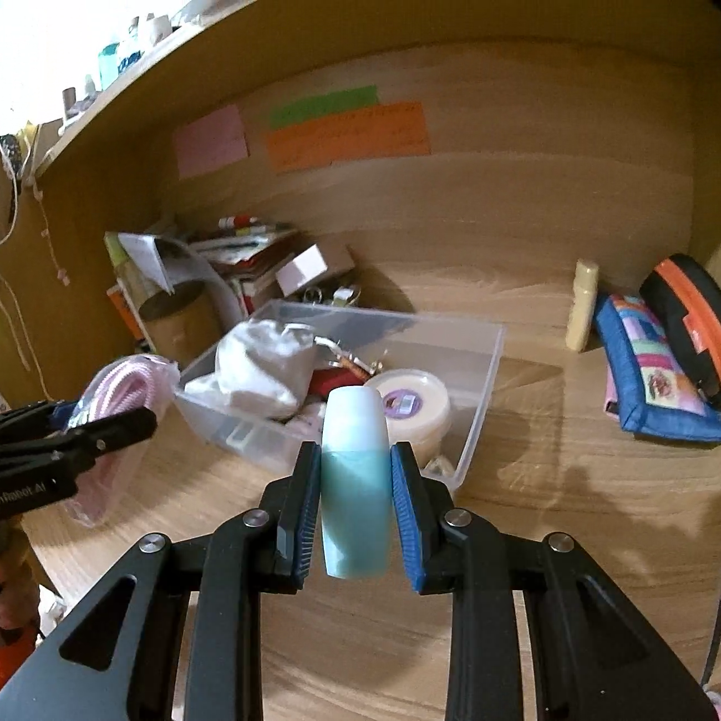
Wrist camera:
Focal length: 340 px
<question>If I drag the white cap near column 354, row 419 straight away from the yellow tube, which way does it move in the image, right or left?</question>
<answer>left</answer>
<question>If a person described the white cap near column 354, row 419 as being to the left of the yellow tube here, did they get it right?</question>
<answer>yes</answer>
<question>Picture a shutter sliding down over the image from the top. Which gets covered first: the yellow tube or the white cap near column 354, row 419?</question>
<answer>the yellow tube</answer>
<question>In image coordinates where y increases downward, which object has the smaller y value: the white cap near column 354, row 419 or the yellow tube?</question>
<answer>the yellow tube</answer>
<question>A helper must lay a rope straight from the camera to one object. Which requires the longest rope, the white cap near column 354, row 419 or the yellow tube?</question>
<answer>the yellow tube</answer>
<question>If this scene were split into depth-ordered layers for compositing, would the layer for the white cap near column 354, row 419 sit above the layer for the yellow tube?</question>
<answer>yes</answer>
